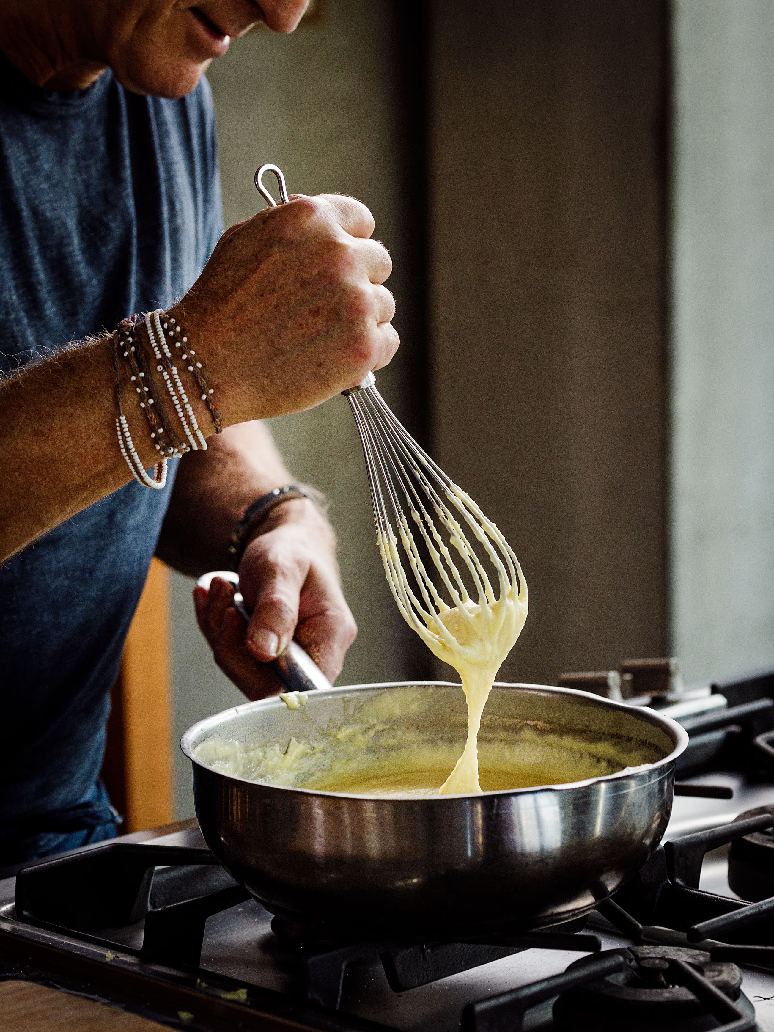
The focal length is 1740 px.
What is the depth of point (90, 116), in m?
1.052
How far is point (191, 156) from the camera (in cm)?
114.7
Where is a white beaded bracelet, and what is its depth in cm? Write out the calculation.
Position in the image: (172, 382)
Endpoints: (146, 313), (198, 449)
Apparent size = √((198 - 146)² + (449 - 313)²) = 146 px
Physical size ≈ 6.6 cm
Depth = focal length · physical size / apparent size = 1740 · 6.6 / 146 = 78.7 cm
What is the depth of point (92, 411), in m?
0.799
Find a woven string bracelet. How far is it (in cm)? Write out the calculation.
Position in the image: (127, 436)
Endpoints: (111, 334), (148, 485)
Apparent size = √((148 - 111)² + (485 - 334)²) = 155 px
Physical size ≈ 7.2 cm
Depth = focal length · physical size / apparent size = 1740 · 7.2 / 155 = 80.8 cm
